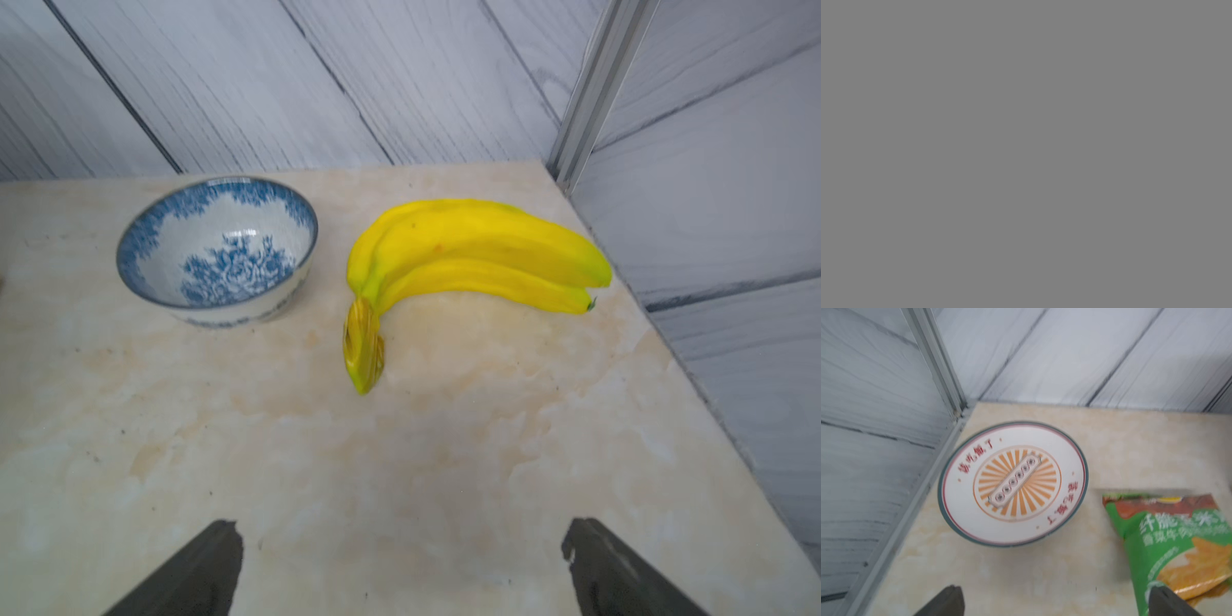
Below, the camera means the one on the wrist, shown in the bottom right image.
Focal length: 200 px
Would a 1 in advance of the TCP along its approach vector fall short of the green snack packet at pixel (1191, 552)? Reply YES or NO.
YES
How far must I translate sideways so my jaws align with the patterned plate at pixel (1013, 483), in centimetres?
left 4.9
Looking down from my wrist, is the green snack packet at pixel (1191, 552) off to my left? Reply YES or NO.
NO
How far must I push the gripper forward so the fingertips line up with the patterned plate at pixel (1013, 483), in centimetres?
18.1
